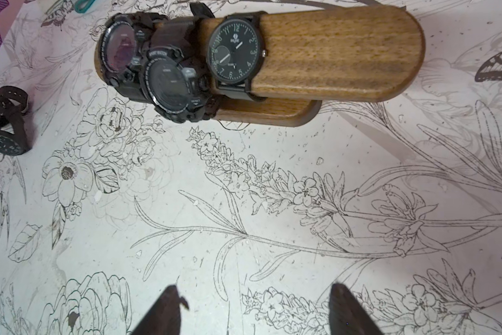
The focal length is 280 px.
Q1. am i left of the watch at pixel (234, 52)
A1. no

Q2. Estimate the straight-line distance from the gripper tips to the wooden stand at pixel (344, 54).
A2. roughly 128 mm

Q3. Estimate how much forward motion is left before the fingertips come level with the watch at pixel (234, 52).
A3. roughly 124 mm

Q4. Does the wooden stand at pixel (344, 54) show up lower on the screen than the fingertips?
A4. no

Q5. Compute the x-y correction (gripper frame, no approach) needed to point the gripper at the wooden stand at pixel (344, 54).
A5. 50 mm to the right; 60 mm up

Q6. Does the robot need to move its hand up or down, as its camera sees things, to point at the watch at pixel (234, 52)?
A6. up

